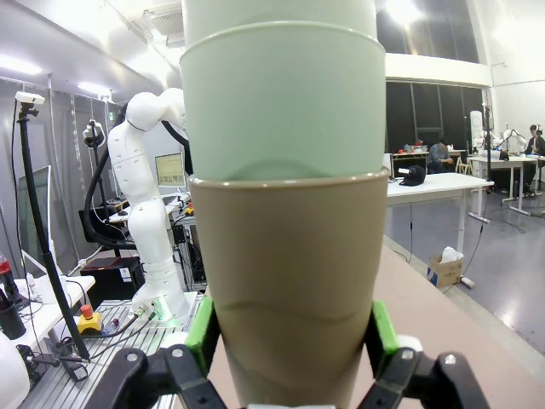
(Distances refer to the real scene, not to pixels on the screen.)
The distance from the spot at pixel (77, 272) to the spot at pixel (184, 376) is 4.10 metres.
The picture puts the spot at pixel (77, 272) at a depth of 3.32 metres.
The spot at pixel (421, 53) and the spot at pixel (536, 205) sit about 3.68 metres from each other.
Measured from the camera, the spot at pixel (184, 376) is 0.09 metres away.
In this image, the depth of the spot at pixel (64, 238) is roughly 3.41 metres.
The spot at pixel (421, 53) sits 5.07 metres from the camera.
